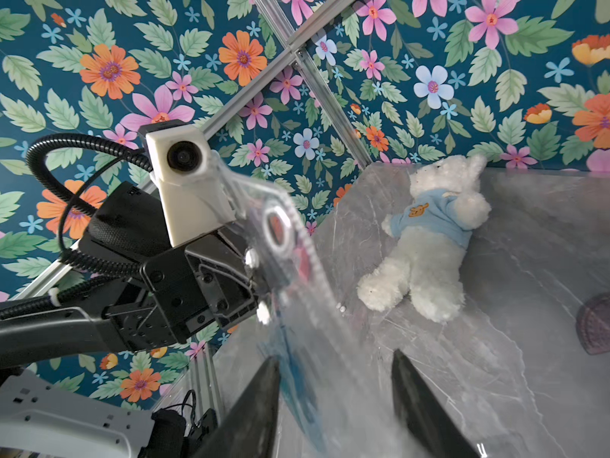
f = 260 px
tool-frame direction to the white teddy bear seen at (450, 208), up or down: Down
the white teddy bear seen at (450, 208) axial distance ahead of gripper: 30.6cm
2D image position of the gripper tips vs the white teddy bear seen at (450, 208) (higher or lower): Lower
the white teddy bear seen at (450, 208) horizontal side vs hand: Right
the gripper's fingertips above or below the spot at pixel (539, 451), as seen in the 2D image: Above
